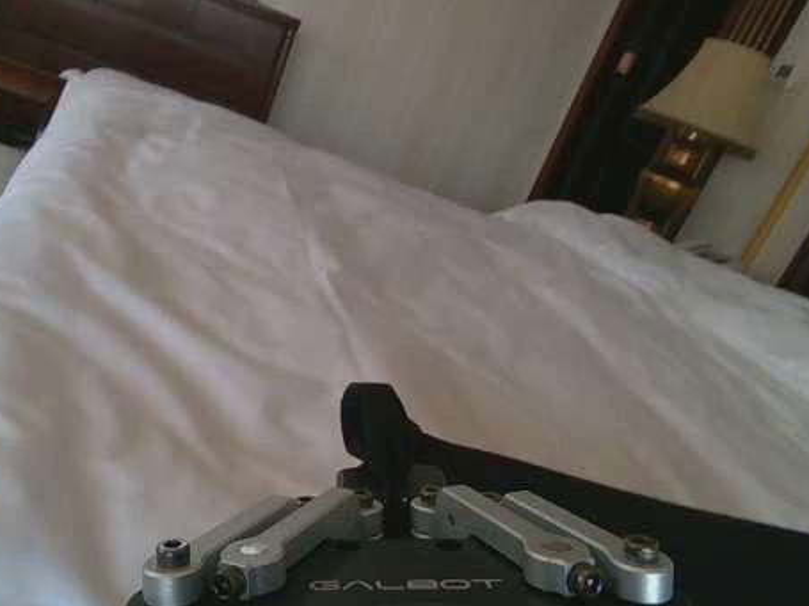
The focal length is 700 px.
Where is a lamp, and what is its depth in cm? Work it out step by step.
Location: (717, 96)
Endpoints: (696, 130), (728, 42)
Apparent size = √((728 − 696)² + (130 − 42)²) = 94 px
Actual size ≈ 31.2 cm
Distance from the camera = focal length × actual size / apparent size = 700 × 31.2 / 94 = 232.3 cm
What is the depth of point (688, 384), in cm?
85.3
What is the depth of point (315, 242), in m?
0.78
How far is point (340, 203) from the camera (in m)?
1.06
